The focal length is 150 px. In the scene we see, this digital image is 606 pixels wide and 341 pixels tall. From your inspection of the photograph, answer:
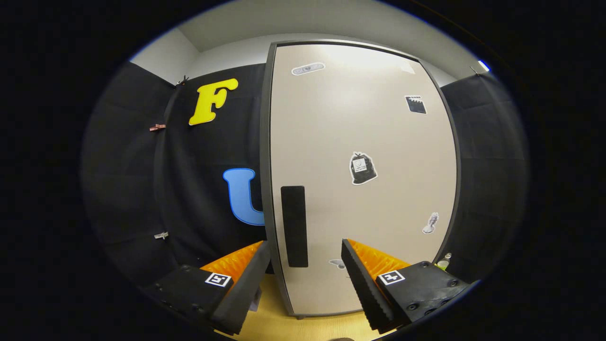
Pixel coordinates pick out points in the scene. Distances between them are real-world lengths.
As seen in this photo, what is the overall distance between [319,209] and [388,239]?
0.460 ft

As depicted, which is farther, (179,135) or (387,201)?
(179,135)

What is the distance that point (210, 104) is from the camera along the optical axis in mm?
652

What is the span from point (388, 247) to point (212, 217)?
74.4cm

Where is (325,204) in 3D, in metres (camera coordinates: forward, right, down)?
(0.222, 0.027, 0.047)

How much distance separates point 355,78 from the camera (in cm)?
20.9

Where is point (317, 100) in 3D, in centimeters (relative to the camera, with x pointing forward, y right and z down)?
(21.5, 1.7, -13.7)

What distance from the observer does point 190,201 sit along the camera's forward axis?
24.39 inches

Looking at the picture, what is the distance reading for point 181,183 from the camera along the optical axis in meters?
0.613

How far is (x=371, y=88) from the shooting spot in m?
0.208

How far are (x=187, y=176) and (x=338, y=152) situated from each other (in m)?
0.774

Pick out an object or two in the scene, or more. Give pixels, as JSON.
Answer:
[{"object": "light wooden floor", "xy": [307, 326]}, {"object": "black cloth wall", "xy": [142, 189]}, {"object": "dark vertical handle", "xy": [294, 227]}]

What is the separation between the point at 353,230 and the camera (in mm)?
222

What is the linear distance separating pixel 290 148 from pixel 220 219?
64.5cm

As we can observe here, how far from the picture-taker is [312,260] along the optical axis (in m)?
0.227

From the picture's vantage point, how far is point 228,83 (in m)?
0.658

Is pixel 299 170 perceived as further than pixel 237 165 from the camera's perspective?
No
